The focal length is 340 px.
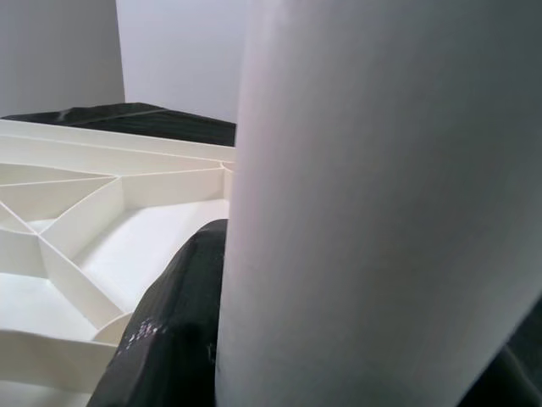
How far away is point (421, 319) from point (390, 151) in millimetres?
29

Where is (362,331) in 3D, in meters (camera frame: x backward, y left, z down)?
(-0.057, -0.016, 0.022)

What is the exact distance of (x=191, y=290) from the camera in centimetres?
6.3

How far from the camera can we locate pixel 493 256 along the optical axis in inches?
2.03

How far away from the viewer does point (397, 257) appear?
0.170 feet

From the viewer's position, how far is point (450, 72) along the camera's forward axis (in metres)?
0.043

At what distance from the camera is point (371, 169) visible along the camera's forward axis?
0.049 meters

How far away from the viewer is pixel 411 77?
0.045 meters

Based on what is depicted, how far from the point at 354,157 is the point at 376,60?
0.013 m

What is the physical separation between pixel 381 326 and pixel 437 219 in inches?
0.81

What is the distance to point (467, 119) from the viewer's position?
0.044m

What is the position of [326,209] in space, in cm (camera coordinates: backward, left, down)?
(-5.3, -0.9, 0.1)

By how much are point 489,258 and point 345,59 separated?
1.45 inches

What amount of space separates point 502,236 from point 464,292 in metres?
0.010

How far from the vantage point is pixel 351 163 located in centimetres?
5.0

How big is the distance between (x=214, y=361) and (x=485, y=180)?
0.053m

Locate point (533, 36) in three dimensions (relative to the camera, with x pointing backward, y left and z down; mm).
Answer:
(-41, -32, -20)

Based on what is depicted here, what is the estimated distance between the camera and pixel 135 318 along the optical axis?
6.3cm
